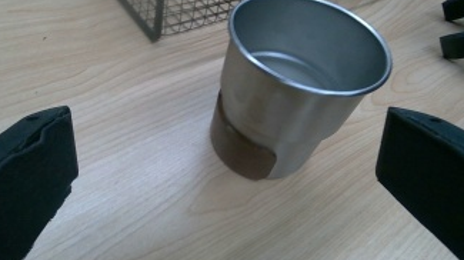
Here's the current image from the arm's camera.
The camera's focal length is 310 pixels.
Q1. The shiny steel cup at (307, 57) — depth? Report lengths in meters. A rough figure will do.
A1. 0.20 meters

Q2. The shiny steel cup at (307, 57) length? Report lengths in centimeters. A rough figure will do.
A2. 11 centimeters

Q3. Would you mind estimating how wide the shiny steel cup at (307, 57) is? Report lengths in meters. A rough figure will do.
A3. 0.07 meters

